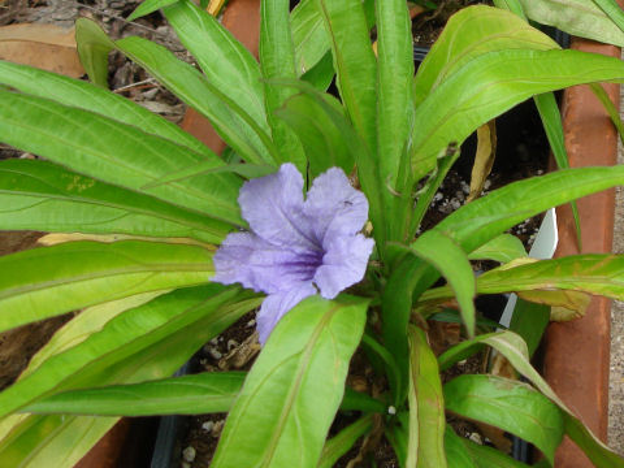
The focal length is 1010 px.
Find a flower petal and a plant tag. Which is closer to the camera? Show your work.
Flower petal: at (263, 264), depth ≈ 32.2 cm
Plant tag: at (536, 252), depth ≈ 37.8 cm
Depths: 32.2 < 37.8
Answer: flower petal
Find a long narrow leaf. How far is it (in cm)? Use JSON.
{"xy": [150, 398], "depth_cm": 31.4}
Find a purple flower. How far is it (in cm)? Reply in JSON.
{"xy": [295, 241], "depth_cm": 32.2}
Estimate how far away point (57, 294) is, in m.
0.314
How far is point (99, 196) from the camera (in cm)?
34.2
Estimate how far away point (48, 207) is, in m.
0.335
